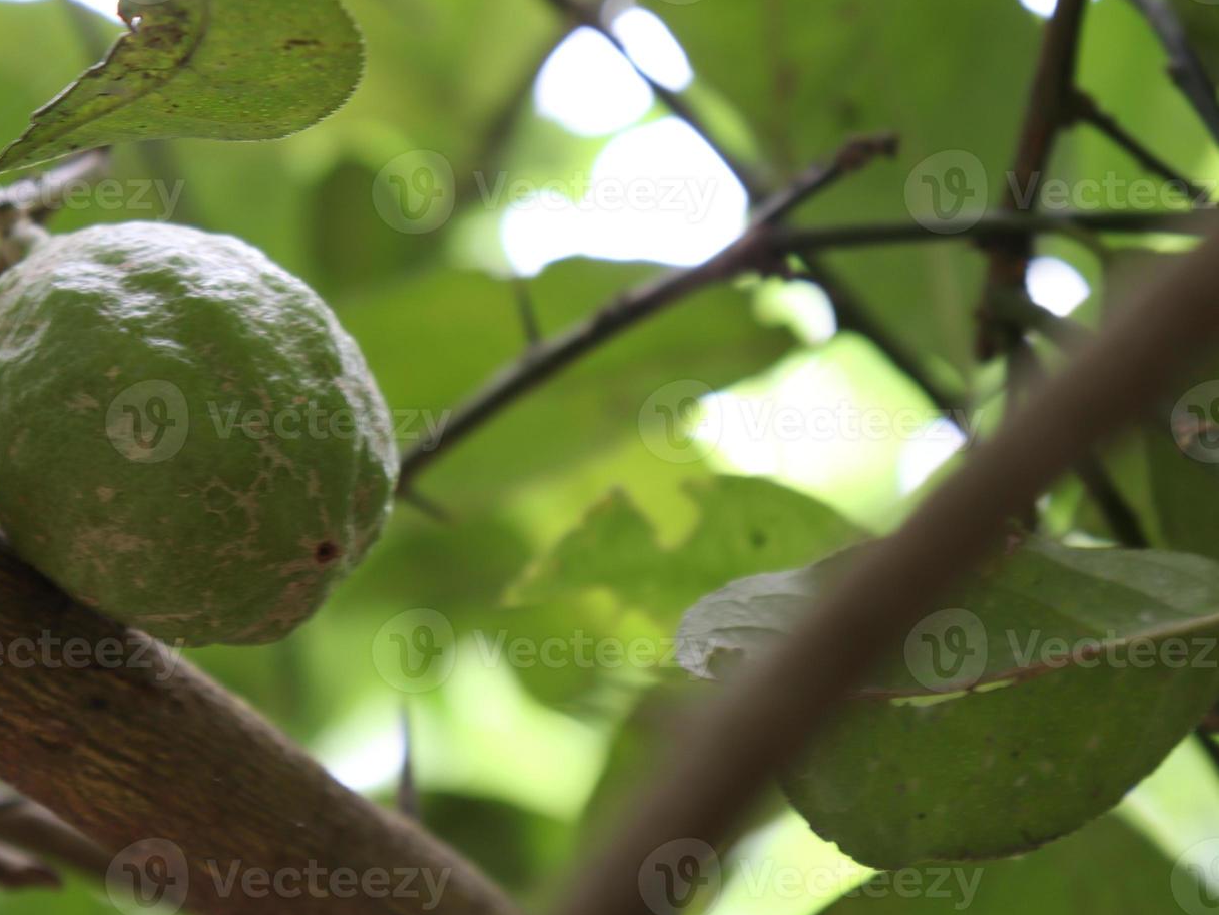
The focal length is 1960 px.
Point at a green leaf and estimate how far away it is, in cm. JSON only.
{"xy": [696, 558], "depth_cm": 32.6}
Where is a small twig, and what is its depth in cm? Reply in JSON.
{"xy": [635, 309], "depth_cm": 33.1}
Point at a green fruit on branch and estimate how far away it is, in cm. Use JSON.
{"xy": [176, 432], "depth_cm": 24.4}
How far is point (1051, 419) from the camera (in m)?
0.166
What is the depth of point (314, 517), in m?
0.251
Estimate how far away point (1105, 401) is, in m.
0.165
